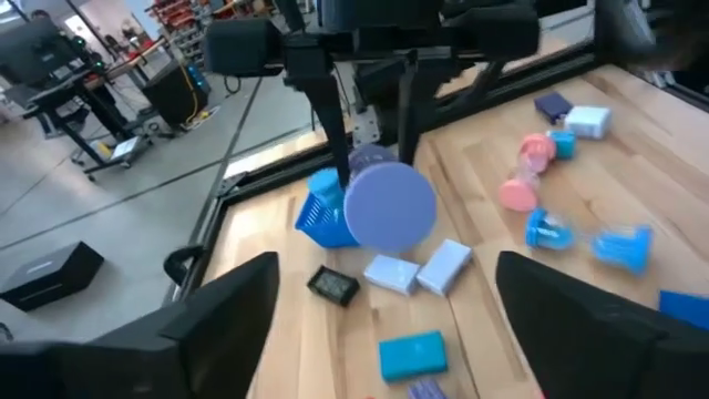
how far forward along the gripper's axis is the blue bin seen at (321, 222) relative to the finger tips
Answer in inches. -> 14.7
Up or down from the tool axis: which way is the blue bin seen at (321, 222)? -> down
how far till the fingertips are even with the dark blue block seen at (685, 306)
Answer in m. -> 0.140
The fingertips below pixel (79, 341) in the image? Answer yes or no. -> no
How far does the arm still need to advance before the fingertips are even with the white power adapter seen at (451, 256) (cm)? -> 26.1
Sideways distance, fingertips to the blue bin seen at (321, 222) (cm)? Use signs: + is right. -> -6.3
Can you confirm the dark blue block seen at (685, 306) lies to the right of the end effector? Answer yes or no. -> yes
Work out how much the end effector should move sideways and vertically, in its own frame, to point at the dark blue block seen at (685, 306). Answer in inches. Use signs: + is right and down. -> (9.7, 4.6)
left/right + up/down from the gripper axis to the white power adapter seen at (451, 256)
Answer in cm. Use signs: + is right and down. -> (9.4, 13.8)
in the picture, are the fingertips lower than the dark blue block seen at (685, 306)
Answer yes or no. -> no
